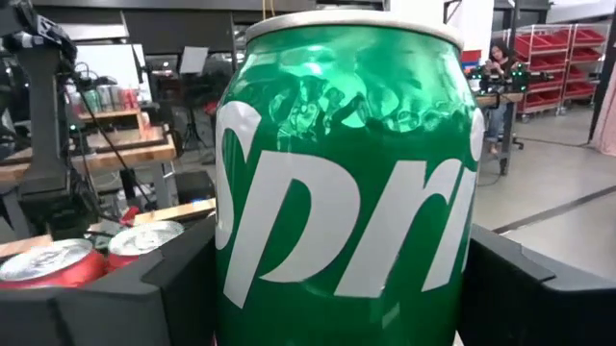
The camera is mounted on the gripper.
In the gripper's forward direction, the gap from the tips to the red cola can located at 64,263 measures 9.1 cm.
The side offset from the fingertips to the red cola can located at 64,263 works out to 18.6 cm left.
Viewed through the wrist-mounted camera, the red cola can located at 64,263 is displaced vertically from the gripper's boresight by 8.6 cm down.
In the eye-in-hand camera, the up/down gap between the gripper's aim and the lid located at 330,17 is 6.2 cm up.
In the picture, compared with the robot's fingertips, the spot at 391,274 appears lower.
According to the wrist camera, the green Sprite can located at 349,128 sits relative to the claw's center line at 4.4 cm up.
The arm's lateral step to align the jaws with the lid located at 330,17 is 0.6 cm left.
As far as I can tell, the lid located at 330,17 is 5.8 cm from the camera.
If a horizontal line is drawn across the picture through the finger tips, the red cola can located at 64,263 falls below it.
